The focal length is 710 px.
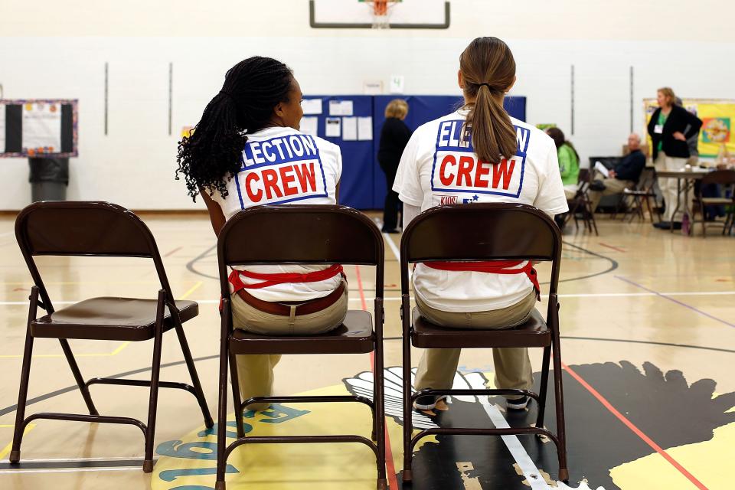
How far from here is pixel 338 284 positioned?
6.41ft

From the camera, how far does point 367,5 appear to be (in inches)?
405

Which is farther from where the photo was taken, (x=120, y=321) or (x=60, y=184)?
(x=60, y=184)

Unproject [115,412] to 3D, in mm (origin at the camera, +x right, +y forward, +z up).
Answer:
(-833, 2354, -552)

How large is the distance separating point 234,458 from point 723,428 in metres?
1.45

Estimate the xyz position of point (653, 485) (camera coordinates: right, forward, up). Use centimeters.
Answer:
(71, 177, -60)

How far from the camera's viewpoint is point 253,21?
10.3m

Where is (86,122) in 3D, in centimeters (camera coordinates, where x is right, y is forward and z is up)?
(-405, 1030, 177)

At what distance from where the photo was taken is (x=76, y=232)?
1877 millimetres

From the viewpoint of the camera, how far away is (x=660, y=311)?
12.6 ft

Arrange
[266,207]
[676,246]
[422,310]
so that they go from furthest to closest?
[676,246], [422,310], [266,207]

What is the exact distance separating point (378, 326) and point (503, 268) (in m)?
0.40

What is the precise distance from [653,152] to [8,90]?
8.73m

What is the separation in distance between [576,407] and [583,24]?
30.5ft

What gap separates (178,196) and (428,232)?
30.4ft

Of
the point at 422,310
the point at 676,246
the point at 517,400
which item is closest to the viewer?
the point at 422,310

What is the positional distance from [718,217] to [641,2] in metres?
3.48

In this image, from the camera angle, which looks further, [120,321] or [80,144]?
[80,144]

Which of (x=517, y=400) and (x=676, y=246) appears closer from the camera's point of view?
(x=517, y=400)

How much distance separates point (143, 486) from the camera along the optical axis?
1.79m

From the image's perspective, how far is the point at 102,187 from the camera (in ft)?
34.2

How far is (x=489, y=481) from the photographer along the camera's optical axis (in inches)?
71.4

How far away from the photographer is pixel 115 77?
402 inches
